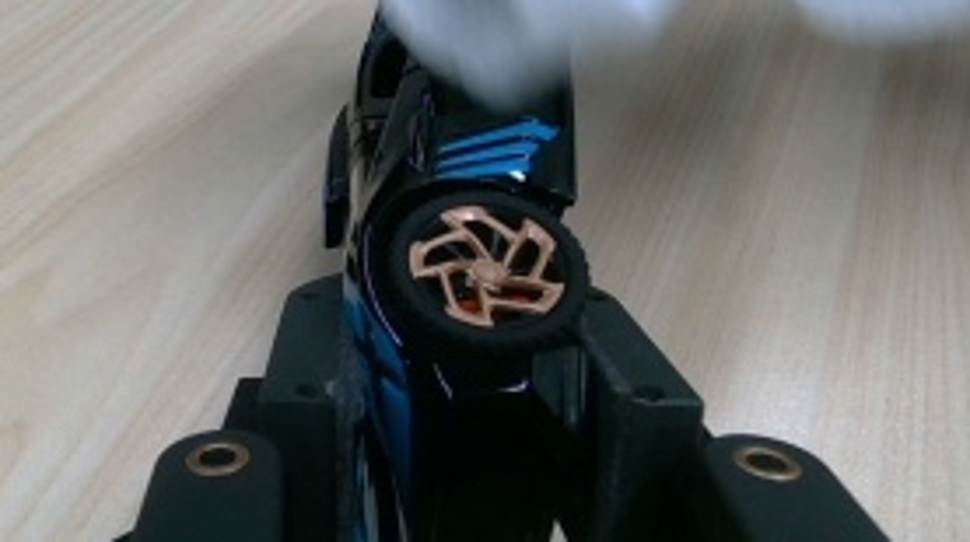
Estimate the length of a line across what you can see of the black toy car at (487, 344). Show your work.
True size ≈ 2.3 cm
Edges: (354, 356), (571, 337)
Size in pixels = √((571 − 354)² + (356 − 337)²) = 218 px
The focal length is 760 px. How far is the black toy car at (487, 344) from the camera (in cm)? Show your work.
Distance from the camera = focal length × true size / size in pixels = 760 × 2.3 / 218 = 8.0 cm
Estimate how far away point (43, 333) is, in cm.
15.3
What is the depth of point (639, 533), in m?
0.075
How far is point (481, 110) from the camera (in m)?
0.089
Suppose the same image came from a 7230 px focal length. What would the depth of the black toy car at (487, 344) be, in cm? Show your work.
Distance from the camera = focal length × true size / size in pixels = 7230 × 2.3 / 218 = 76.3 cm
